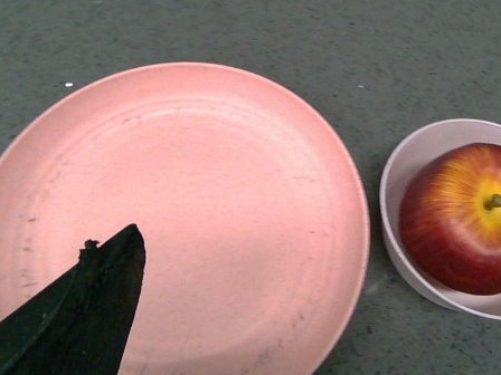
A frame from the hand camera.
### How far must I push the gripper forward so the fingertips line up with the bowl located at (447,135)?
0.171 m

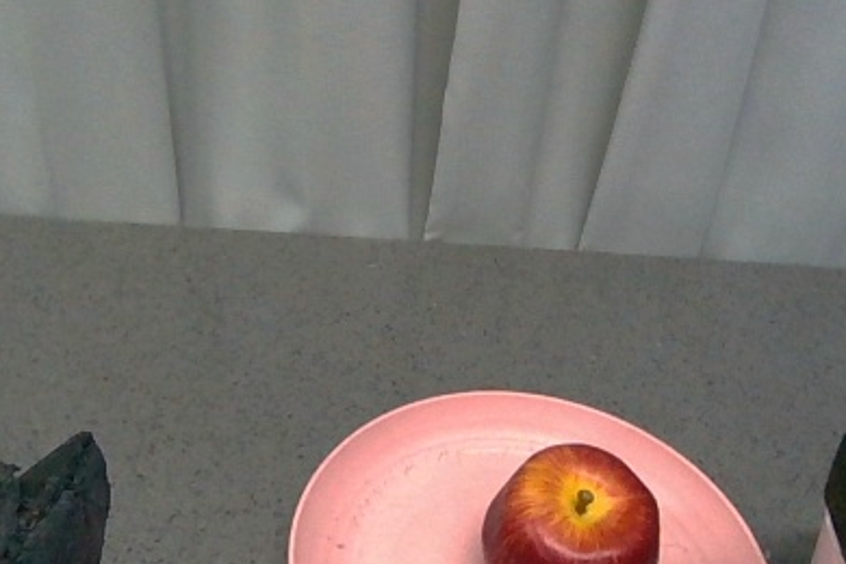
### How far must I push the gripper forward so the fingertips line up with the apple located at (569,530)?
0.189 m

